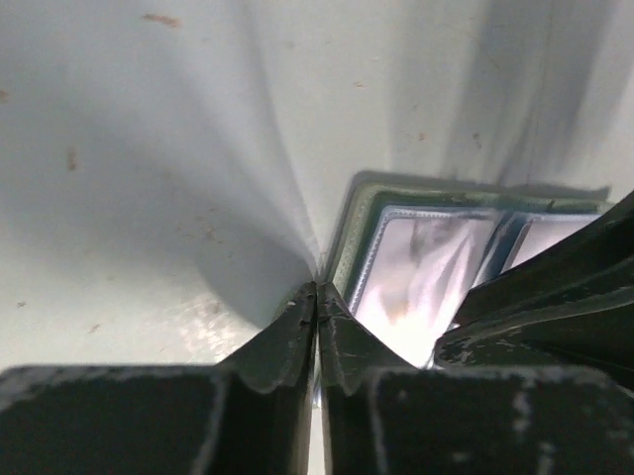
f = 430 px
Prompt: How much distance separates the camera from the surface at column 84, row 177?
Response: 0.101 m

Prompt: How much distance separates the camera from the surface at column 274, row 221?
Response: 0.132 m

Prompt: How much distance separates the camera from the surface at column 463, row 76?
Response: 0.136 m

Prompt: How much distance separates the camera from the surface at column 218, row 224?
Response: 0.123 m

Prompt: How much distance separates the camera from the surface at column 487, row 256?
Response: 0.183 m

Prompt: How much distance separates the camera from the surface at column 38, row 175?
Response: 0.097 m

